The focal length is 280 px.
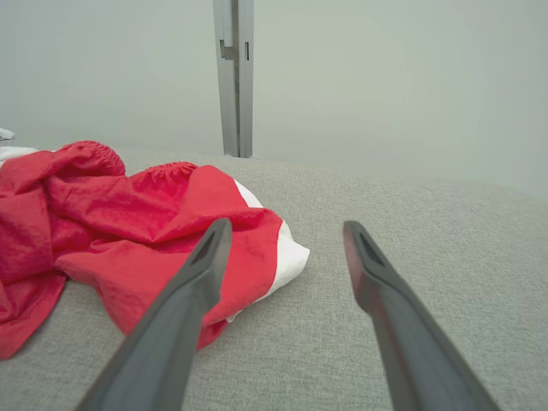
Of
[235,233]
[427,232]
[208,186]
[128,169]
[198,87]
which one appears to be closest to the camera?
[235,233]

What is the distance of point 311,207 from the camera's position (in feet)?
1.02

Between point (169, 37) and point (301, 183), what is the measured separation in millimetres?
492

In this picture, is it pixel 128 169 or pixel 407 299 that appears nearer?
pixel 407 299

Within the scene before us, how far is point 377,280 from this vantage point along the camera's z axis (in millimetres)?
77

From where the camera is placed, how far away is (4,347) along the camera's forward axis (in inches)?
6.44

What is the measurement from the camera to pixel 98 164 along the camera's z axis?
0.24 metres

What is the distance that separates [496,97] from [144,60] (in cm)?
79.8

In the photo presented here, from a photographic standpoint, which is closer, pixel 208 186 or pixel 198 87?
pixel 208 186

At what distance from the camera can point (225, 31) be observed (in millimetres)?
591

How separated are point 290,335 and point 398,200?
0.23 metres

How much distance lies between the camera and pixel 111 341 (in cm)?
18.0

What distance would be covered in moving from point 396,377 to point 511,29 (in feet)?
2.51

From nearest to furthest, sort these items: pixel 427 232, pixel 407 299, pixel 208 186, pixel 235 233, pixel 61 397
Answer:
pixel 407 299 < pixel 61 397 < pixel 235 233 < pixel 208 186 < pixel 427 232

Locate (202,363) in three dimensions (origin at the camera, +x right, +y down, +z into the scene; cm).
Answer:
(-4.4, 9.7, 17.3)

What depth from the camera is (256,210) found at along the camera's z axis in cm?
23.7

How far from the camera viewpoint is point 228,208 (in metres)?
0.23

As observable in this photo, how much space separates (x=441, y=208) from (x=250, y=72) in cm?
49.5

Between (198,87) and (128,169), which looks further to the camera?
(198,87)

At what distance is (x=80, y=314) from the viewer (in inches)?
7.59

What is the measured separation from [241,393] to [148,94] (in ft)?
2.30

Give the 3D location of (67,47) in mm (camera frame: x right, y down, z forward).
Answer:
(-478, -365, 632)

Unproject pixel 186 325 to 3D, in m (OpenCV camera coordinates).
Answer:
(-0.022, 0.030, 0.071)
